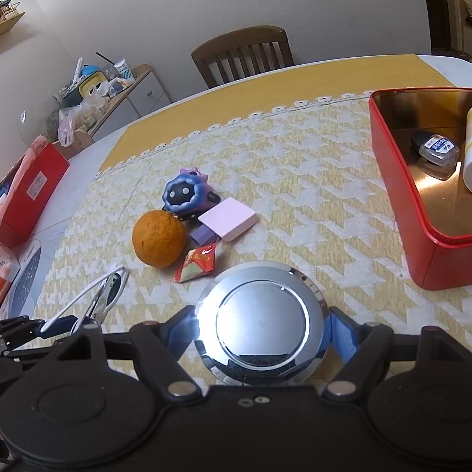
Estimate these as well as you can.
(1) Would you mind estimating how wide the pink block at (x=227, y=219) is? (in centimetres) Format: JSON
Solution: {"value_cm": 4.0}
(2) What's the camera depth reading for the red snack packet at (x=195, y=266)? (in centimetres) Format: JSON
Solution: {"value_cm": 22.2}
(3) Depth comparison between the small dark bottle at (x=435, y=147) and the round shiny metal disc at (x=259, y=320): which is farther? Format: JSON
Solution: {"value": "small dark bottle"}
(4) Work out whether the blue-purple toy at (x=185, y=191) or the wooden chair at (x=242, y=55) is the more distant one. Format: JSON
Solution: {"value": "wooden chair"}
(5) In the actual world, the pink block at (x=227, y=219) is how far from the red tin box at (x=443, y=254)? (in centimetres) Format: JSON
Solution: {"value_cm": 17.8}
